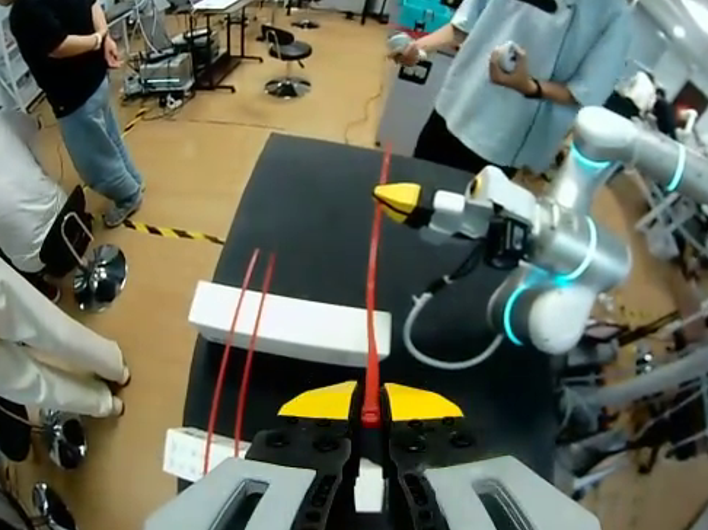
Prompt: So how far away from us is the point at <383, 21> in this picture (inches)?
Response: 130.5 in

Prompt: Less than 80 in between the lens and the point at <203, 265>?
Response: yes

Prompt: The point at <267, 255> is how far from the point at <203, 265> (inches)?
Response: 38.0 in

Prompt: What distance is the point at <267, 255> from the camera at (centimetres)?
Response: 56.4 cm

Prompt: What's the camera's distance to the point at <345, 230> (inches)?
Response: 24.4 in

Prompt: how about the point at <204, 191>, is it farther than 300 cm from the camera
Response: no

